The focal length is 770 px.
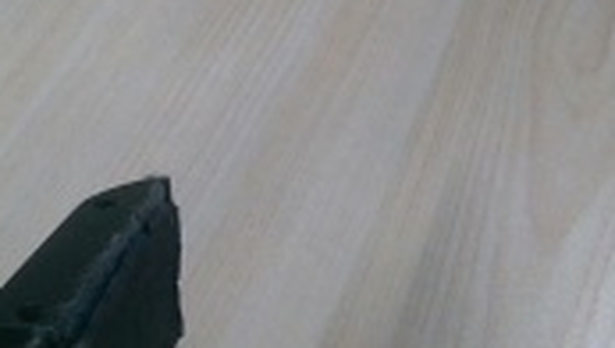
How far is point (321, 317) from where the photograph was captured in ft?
0.510

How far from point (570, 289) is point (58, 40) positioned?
0.430ft

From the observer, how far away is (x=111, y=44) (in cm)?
18.7

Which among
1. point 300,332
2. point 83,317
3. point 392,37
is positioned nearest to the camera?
point 83,317

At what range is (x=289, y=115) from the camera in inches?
7.12

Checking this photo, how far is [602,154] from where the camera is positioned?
7.17 inches

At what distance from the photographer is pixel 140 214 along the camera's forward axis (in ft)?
0.293

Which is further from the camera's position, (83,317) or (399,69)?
(399,69)

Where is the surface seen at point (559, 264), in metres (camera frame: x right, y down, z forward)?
(0.055, 0.020, 0.165)

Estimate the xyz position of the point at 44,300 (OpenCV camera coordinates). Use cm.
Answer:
(-2.4, 1.2, 7.3)

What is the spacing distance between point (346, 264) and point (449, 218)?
26 mm

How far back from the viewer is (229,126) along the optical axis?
178 mm

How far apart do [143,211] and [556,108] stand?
0.129 m

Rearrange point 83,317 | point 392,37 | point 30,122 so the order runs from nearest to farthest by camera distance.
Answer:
point 83,317 < point 30,122 < point 392,37

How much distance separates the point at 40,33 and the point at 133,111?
1.28 inches

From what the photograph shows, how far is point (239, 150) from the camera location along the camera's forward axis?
175 millimetres

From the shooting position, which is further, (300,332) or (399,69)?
(399,69)

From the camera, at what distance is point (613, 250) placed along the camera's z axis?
0.552 feet

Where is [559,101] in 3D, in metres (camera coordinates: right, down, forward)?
(0.063, -0.018, 0.189)

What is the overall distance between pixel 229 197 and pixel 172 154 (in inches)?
0.66

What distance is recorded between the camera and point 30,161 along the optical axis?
0.169 meters

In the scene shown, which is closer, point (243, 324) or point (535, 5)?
point (243, 324)

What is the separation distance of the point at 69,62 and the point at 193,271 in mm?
62
